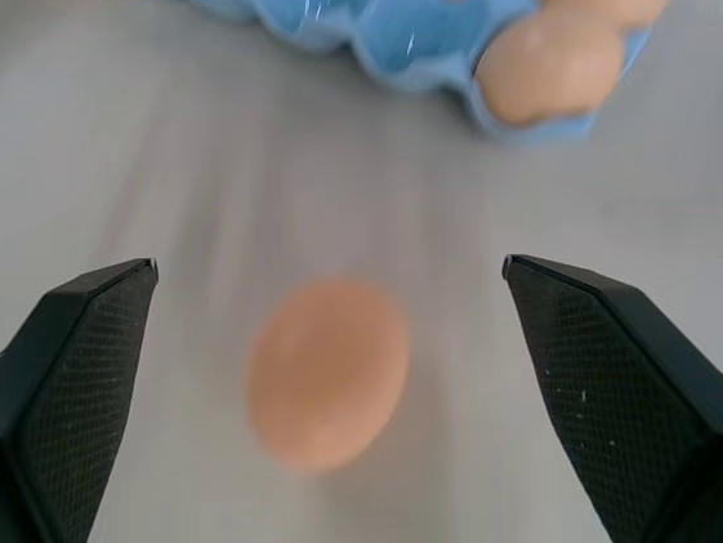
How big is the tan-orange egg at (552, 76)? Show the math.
Real size ≈ 3.7 cm
Opposite edges: (540, 10), (560, 115)
Apparent size = sqrt((560 - 540)^2 + (115 - 10)^2) = 107 px
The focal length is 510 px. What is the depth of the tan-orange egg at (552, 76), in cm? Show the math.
Depth = focal length * real size / apparent size = 510 * 3.7 / 107 = 17.6 cm
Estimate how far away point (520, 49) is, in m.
0.18
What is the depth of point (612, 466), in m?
0.07
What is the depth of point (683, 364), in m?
0.06
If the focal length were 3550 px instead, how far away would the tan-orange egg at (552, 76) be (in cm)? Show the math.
Depth = focal length * real size / apparent size = 3550 * 3.7 / 107 = 122.8 cm
